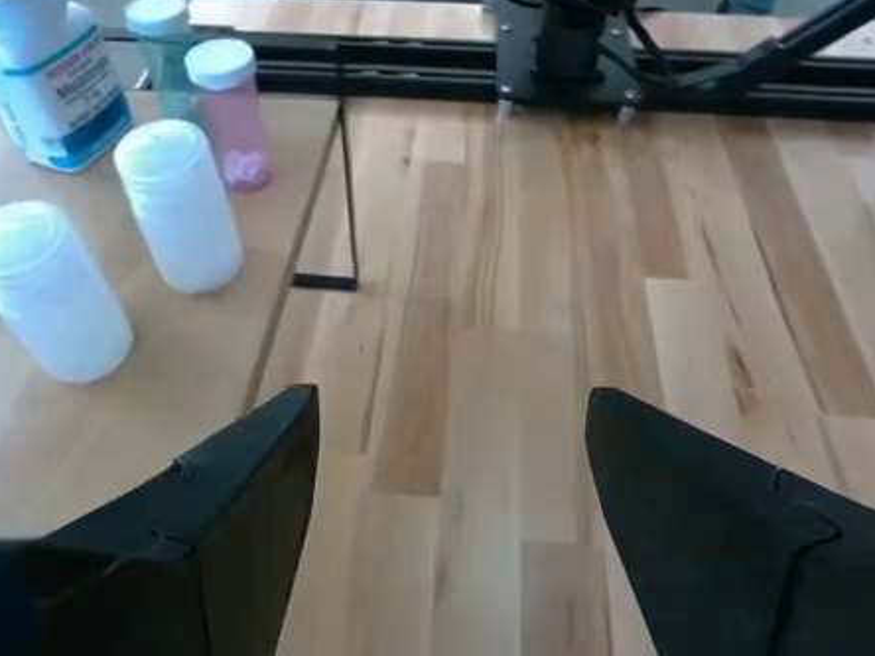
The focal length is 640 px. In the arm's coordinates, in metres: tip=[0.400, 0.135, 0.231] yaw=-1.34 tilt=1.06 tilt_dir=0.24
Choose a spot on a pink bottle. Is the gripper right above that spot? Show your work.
Pink bottle: pixel (231, 113)
Where the gripper would land: below the picture
Offset right in the picture ≈ -0.083 m
Offset up in the picture ≈ 0.174 m
Picture right, in the arm's axes = (cos(yaw), sin(yaw)) = (cos(-1.34), sin(-1.34)) = (0.229, -0.973)
Picture up, in the arm's axes = (-sin(yaw), cos(yaw)) = (0.973, 0.229)
Move = offset right × picture right + offset up × picture up = -0.083 × (0.229, -0.973) + 0.174 × (0.973, 0.229) = (0.150, 0.121) m
New position = tip + move = (0.400, 0.135) + (0.150, 0.121) = (0.550, 0.256) m
Distance to move = √(0.150² + 0.121²) = 0.193 m
Lined up (within 0.02 m)? 0.193 ≥ 0.02, so no
